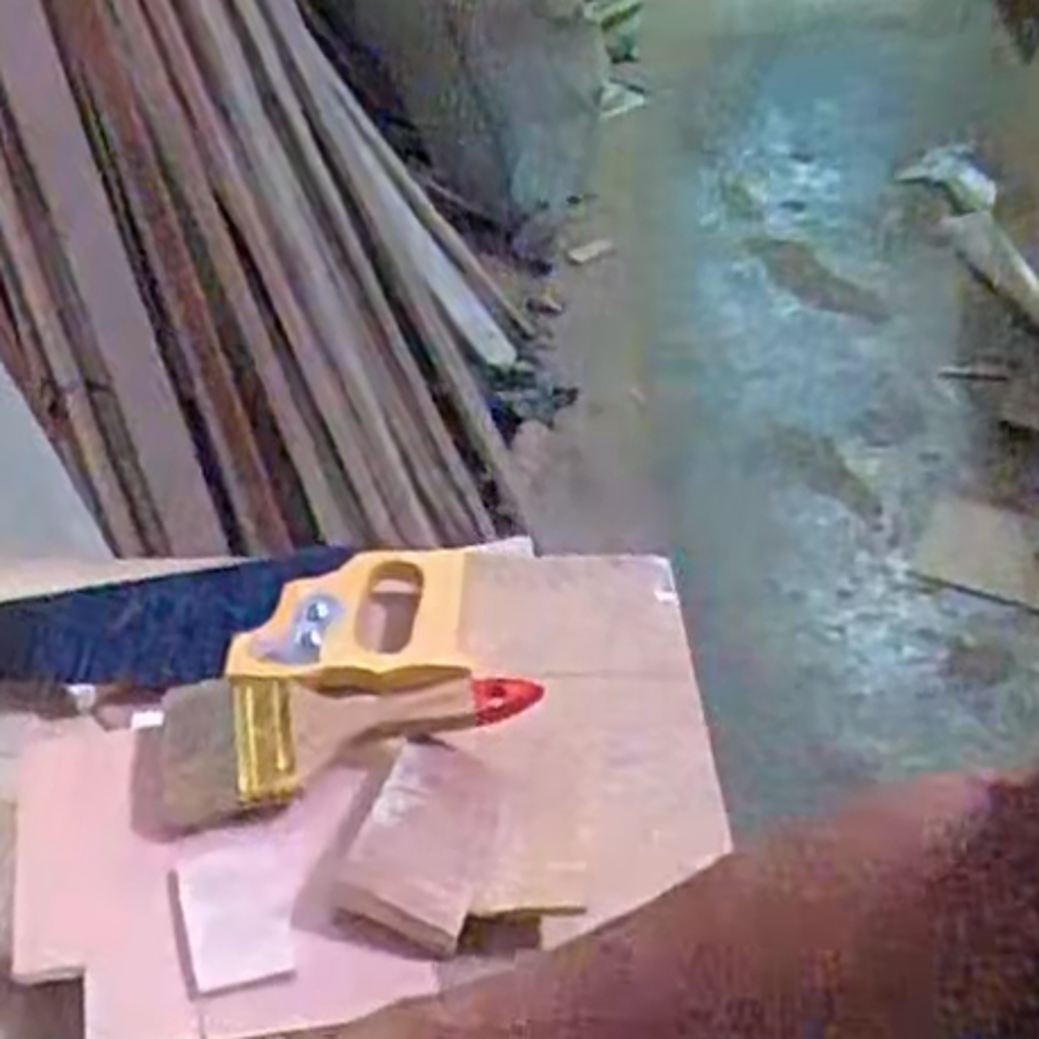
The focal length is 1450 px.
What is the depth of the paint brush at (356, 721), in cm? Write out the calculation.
Edge pixels: (147, 780), (543, 686)
Actual span across the line of sight ≈ 20.9 cm
Span in the image = √((543 - 147)² + (780 - 686)²) = 407 px
Depth = focal length · actual span / span in the image = 1450 · 20.9 / 407 = 74.5 cm
